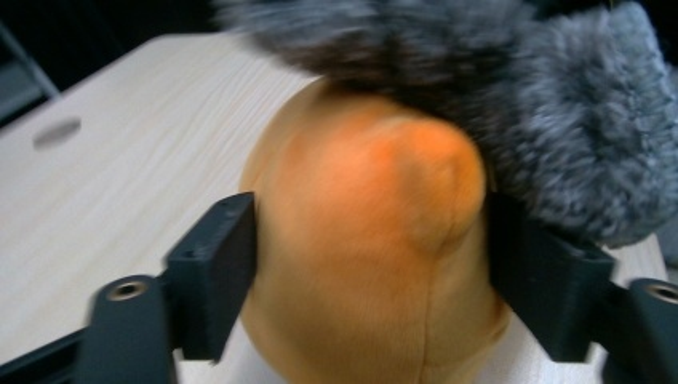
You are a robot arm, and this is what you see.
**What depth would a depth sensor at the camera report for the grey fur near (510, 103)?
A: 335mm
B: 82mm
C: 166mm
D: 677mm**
B

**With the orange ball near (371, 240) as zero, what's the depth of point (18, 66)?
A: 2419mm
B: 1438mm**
B

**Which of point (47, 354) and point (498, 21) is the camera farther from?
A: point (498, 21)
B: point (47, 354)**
A

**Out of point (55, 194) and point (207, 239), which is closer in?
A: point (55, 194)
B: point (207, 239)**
B

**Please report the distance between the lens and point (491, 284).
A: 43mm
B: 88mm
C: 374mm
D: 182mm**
B

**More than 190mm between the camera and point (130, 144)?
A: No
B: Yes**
B

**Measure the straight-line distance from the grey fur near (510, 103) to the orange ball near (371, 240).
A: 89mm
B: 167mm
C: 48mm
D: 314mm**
C

